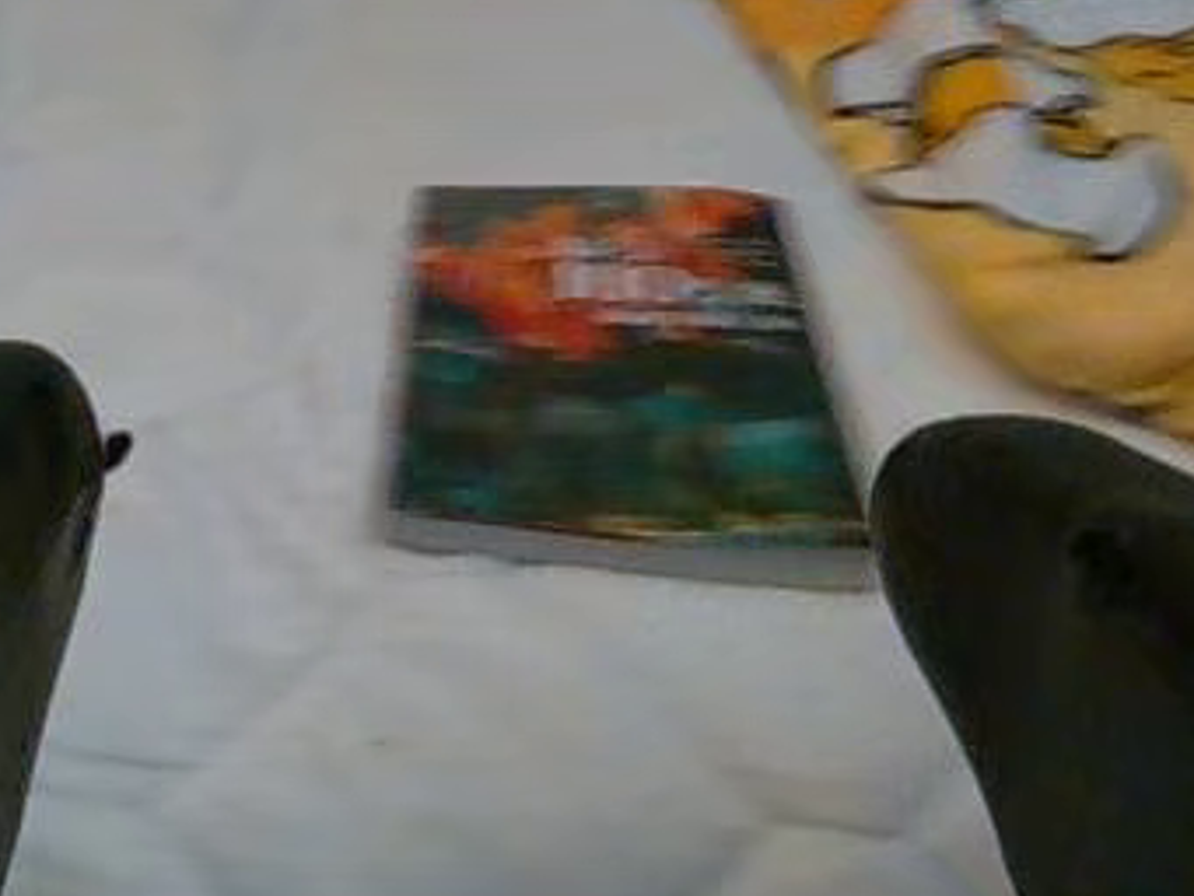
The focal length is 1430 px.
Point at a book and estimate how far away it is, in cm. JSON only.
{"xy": [607, 369], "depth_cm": 45.2}
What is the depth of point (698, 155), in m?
0.60
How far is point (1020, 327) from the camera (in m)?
0.46
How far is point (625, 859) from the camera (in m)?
0.34
